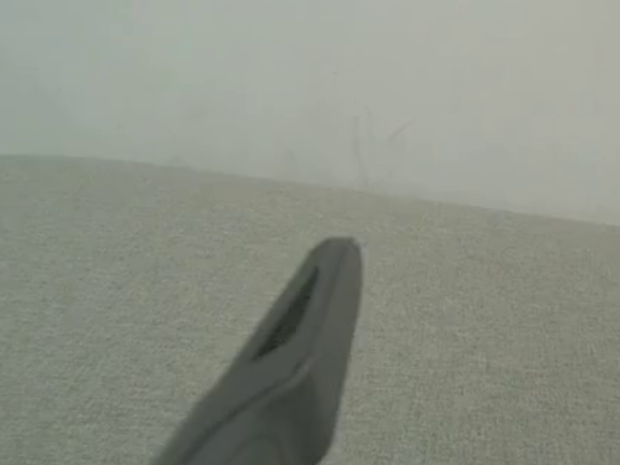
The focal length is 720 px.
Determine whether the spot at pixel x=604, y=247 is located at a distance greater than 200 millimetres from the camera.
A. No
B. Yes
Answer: B
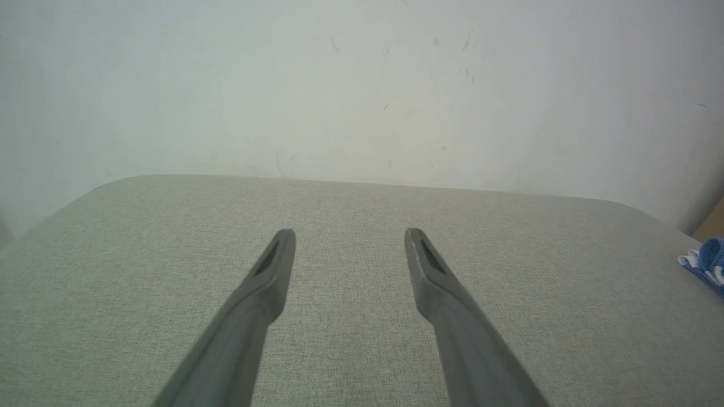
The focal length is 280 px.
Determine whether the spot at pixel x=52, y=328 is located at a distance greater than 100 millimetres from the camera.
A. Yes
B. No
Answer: A
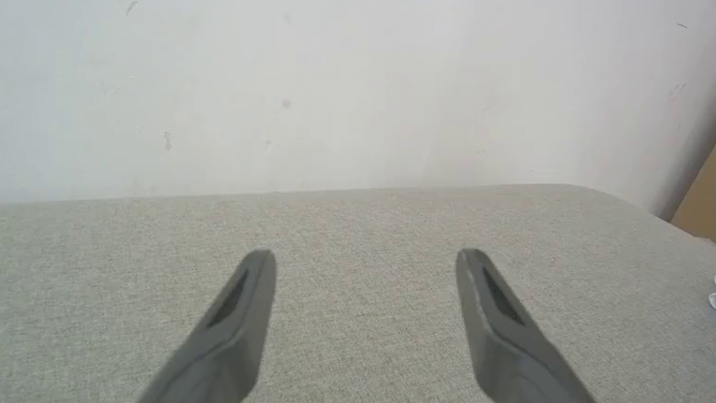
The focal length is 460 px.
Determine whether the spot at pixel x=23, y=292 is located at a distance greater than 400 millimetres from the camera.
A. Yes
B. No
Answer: B
